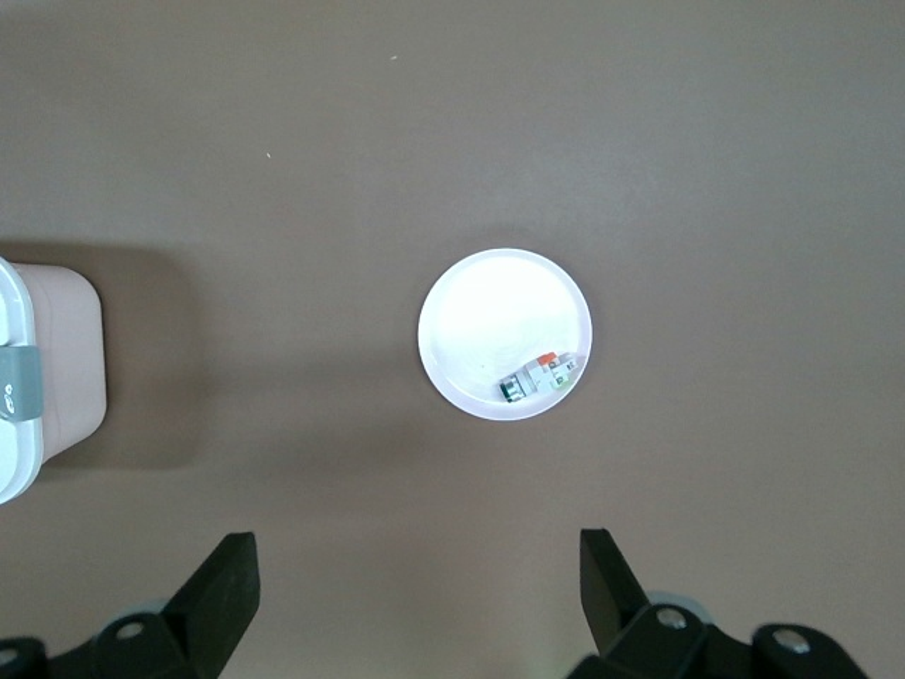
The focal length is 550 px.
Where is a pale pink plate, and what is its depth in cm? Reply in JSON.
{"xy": [481, 318], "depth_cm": 57.7}
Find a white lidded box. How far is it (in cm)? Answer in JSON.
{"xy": [43, 368], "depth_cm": 49.9}
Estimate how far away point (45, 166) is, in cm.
59.0
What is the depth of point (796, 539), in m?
0.608
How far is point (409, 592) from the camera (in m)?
0.637
